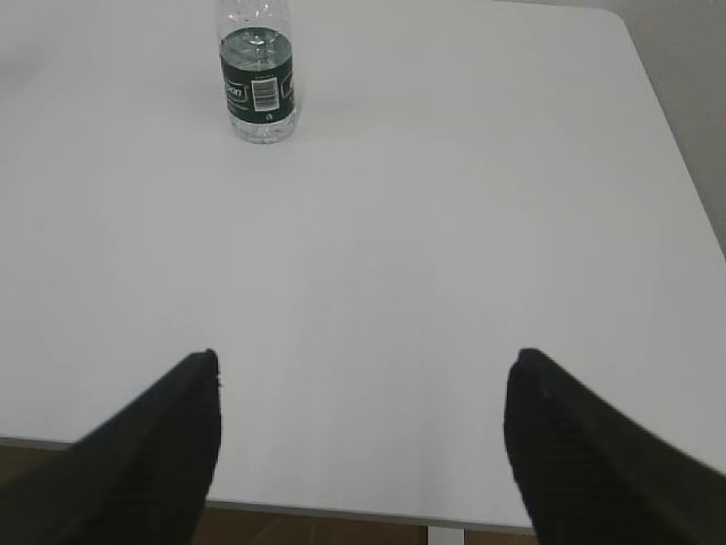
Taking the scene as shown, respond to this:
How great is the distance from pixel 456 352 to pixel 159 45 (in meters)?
0.403

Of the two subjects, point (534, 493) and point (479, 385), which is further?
point (479, 385)

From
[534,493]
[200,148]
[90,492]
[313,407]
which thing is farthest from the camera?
[200,148]

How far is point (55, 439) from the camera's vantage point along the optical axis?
0.311 meters

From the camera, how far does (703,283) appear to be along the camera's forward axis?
1.322 feet

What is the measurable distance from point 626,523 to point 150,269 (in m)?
0.356

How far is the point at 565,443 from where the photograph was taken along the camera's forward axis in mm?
93

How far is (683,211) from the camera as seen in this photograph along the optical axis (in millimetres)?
443

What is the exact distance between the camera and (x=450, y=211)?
429 mm

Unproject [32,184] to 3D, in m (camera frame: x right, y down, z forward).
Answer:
(-0.248, -0.050, 0.418)

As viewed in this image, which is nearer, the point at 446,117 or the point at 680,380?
the point at 680,380

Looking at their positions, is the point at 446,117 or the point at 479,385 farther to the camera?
the point at 446,117

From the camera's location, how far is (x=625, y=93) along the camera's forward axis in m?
0.532

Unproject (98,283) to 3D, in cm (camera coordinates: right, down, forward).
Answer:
(-17.7, 2.1, 37.1)

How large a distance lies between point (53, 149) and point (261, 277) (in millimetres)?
208

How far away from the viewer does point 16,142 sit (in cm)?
44.2

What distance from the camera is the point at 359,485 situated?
0.305 metres

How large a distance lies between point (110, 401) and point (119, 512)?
0.279m

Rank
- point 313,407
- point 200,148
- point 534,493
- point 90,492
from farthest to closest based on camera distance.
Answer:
1. point 200,148
2. point 313,407
3. point 534,493
4. point 90,492

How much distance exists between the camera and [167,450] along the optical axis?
91 mm

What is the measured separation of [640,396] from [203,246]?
11.93 inches

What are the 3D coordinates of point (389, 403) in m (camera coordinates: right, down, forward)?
(0.014, 0.091, 0.334)

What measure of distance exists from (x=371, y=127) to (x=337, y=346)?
212 millimetres
